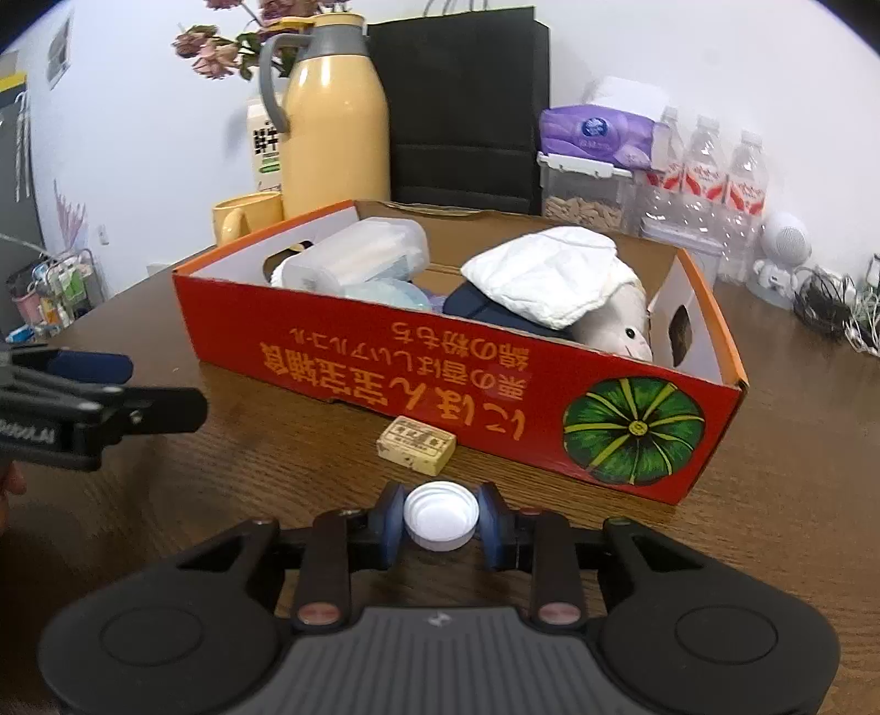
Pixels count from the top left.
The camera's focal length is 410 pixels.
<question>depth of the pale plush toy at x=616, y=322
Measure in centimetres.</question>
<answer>21.5 cm.</answer>
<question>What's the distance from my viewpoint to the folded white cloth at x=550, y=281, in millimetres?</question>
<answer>193 mm.</answer>
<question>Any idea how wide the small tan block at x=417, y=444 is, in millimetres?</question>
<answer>23 mm.</answer>
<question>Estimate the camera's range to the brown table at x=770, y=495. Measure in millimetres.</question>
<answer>168 mm.</answer>
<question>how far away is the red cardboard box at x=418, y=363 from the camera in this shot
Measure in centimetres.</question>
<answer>17.9 cm.</answer>
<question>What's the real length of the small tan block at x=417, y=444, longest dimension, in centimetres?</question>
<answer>3.4 cm.</answer>
